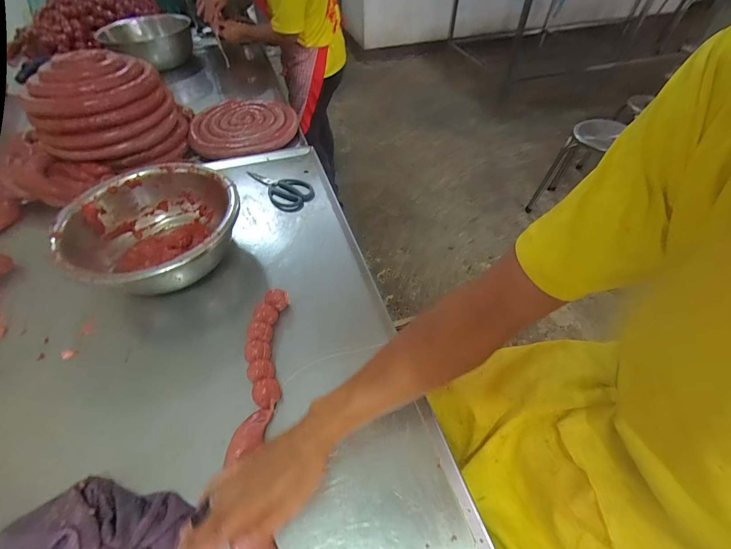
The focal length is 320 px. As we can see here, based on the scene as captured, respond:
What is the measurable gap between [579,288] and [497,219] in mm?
1730

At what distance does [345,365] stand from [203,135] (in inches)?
27.89

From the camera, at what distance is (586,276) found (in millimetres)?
254

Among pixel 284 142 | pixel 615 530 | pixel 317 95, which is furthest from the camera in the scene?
pixel 317 95

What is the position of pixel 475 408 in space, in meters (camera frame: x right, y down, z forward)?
(0.156, 0.191, 0.455)

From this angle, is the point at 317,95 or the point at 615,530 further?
the point at 317,95

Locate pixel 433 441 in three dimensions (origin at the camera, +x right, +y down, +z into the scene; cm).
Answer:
(8.8, 21.7, 41.6)

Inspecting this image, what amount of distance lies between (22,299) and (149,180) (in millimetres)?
294

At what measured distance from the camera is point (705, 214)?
7.67 inches

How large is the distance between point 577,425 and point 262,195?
70.1 centimetres

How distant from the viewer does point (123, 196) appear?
60.5cm

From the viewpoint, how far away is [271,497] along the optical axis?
335 millimetres

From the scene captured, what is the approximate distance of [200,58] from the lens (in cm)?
129.5

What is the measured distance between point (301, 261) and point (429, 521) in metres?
0.491

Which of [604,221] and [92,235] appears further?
[92,235]

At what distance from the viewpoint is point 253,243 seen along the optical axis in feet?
2.143

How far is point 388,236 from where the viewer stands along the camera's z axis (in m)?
2.045

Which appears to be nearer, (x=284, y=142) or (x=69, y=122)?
(x=69, y=122)

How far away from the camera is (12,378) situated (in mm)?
471

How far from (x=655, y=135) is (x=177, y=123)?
3.098ft

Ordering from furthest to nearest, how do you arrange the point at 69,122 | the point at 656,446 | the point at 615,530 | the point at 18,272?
the point at 69,122 > the point at 18,272 > the point at 615,530 > the point at 656,446

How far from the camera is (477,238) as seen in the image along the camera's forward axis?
5.823 ft

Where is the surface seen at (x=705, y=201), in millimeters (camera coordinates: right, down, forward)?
(205, -44, 192)
